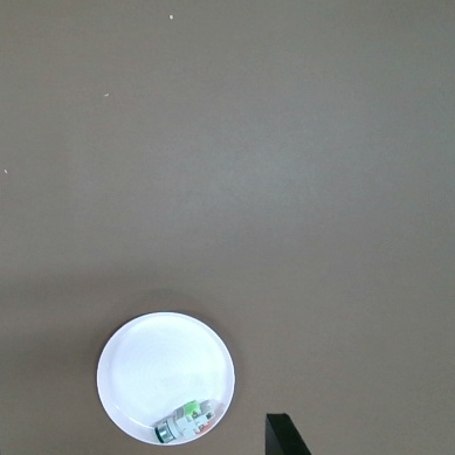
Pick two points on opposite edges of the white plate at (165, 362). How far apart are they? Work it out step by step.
Actual size ≈ 18.2 cm
Edges: (118, 426), (212, 331)
Size in the image = √((212 − 118)² + (426 − 331)²) = 134 px
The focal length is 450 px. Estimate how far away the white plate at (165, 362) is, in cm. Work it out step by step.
Distance = focal length × actual size / size in the image = 450 × 18.2 / 134 = 61.1 cm
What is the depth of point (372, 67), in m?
0.580
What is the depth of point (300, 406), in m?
0.624
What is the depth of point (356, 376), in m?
0.618
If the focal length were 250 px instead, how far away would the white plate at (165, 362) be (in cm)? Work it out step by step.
Distance = focal length × actual size / size in the image = 250 × 18.2 / 134 = 34.0 cm
